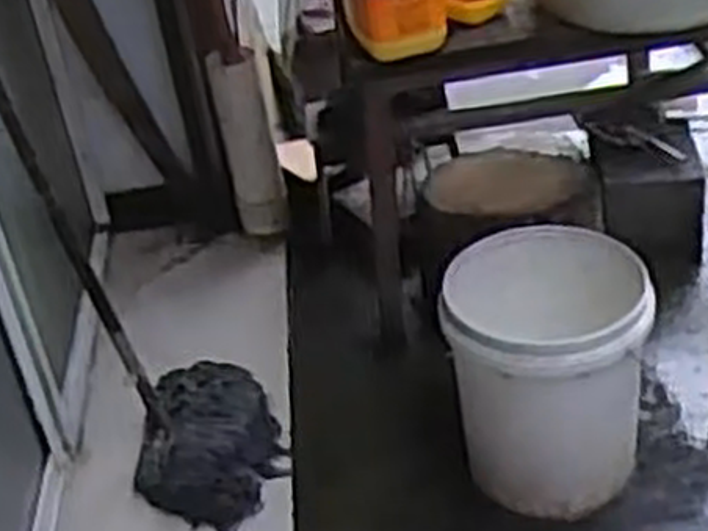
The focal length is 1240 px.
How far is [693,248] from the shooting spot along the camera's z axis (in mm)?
2411

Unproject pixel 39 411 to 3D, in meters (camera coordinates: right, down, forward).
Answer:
(-0.522, 0.243, 2.046)

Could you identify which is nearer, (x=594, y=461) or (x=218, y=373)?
(x=594, y=461)

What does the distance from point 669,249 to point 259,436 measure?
3.015 feet

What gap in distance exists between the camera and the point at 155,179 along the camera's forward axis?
2.653 metres

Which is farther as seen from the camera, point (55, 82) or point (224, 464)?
point (55, 82)

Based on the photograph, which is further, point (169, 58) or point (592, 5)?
point (169, 58)

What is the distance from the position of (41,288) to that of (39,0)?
658mm

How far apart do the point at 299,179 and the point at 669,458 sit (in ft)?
3.097

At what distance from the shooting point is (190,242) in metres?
2.611

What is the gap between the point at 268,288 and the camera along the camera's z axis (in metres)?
2.559

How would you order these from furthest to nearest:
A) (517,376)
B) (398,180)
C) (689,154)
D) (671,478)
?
(689,154) > (398,180) > (671,478) > (517,376)

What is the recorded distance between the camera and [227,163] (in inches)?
100.45

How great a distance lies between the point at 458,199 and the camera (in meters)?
2.191

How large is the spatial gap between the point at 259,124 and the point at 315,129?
0.119m

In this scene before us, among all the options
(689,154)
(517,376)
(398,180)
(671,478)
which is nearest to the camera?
(517,376)

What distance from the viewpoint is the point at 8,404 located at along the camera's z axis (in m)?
1.923

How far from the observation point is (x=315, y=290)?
2.618m

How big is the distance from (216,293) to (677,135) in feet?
3.196

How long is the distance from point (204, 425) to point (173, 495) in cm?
13.5

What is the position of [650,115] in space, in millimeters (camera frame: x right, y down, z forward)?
(577, -293, 2460)

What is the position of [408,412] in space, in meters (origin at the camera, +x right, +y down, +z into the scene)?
(0.090, 0.245, 2.090)

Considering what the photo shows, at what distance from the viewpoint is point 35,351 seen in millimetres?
2042
